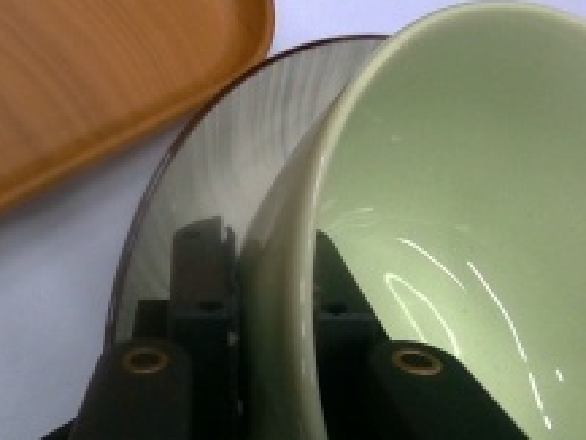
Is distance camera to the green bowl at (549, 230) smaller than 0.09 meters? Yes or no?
no
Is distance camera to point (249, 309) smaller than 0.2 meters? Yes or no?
yes
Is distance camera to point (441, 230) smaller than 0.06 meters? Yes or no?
no
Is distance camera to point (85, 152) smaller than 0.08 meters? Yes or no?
no
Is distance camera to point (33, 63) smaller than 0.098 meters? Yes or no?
no
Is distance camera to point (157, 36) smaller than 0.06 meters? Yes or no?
no
